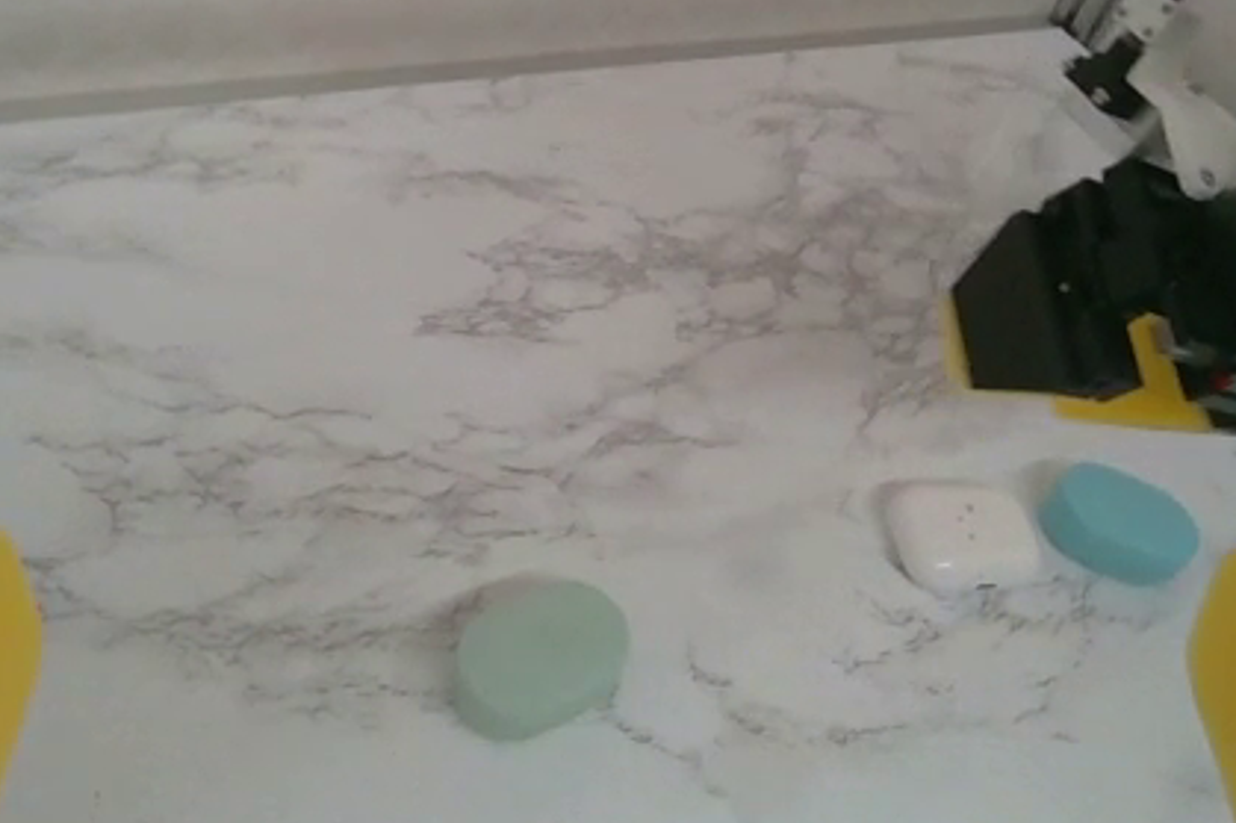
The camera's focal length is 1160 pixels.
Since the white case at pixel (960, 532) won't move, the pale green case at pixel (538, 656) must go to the right in the image to meet it.
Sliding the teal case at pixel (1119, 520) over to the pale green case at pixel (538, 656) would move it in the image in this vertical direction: down.
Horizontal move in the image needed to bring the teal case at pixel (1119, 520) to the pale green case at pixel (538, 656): left.
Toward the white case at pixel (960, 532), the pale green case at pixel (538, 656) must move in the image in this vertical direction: up.
